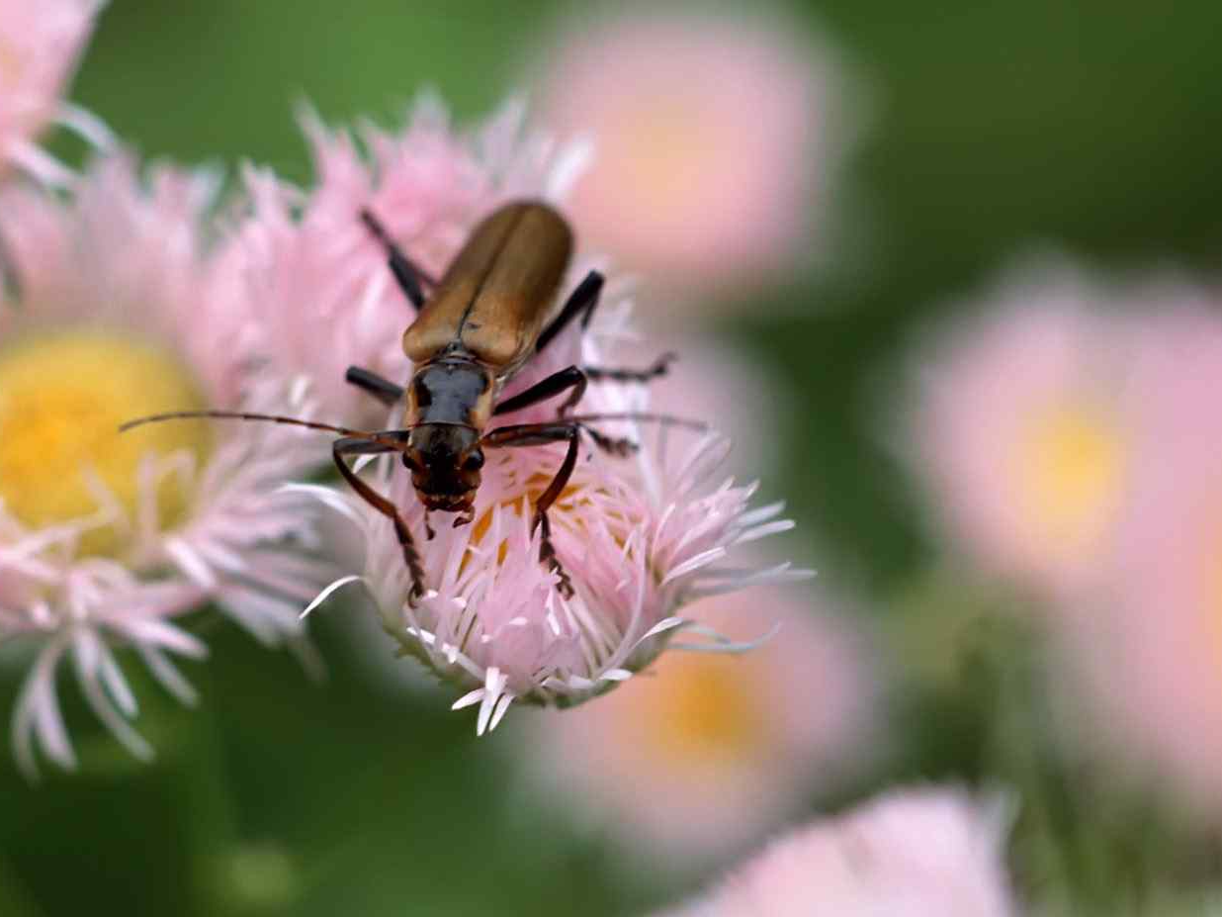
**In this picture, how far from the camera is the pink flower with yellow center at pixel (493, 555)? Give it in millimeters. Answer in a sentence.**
The pink flower with yellow center at pixel (493, 555) sits 79 millimeters from the camera.

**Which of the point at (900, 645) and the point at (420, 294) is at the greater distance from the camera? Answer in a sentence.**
Of the point at (900, 645) and the point at (420, 294), the more remote from the camera is the point at (900, 645).

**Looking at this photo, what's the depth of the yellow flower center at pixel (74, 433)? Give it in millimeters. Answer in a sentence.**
The range from the camera to the yellow flower center at pixel (74, 433) is 92 millimeters.

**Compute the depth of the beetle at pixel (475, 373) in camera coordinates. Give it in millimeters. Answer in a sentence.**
In this image, the depth of the beetle at pixel (475, 373) is roughly 91 millimeters.

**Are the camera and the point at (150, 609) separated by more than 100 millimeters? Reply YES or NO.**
NO

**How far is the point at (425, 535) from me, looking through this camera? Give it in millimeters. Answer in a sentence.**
Measured from the camera, the point at (425, 535) is 80 millimeters away.

